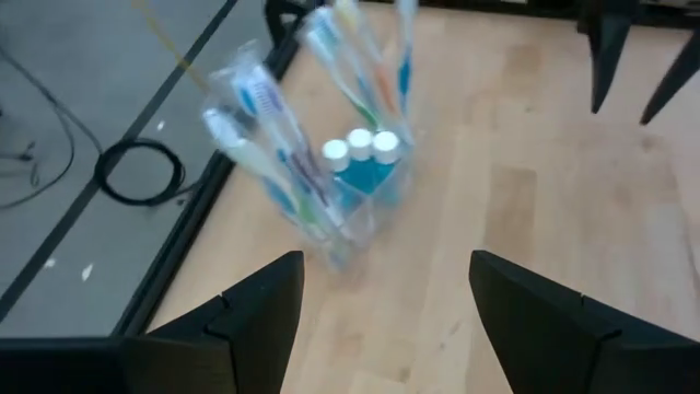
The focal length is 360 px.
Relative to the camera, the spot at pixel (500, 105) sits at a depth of 44.0 centimeters.
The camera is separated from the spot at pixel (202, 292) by 35.7 centimeters.
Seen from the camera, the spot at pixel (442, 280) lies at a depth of 34.1 centimeters.
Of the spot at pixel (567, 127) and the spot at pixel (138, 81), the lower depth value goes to the spot at pixel (567, 127).
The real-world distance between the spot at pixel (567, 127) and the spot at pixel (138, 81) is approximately 203.1 centimeters.
